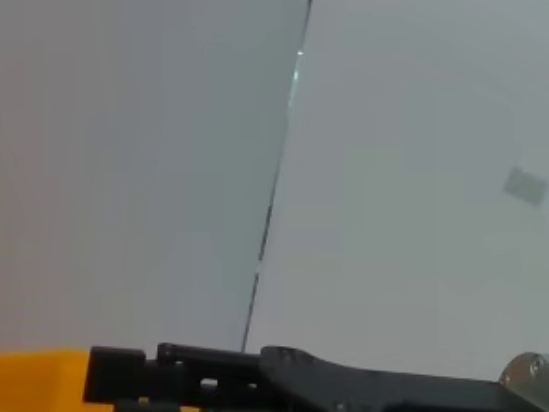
farther item, the spot at (53, 120) vs the spot at (225, 296) = spot at (225, 296)
nearer of the spot at (437, 351) and the spot at (47, 70) = spot at (47, 70)
the spot at (51, 364) z-depth (cm) = 62.8
camera depth of the spot at (64, 216) (cm) = 68.3
spatial distance the spot at (64, 216) to the spot at (225, 296) (cm) = 22.5
the spot at (381, 332) depth (from camera) (cm) = 87.8
d(the spot at (51, 364), the spot at (47, 70)) (cm) = 16.0
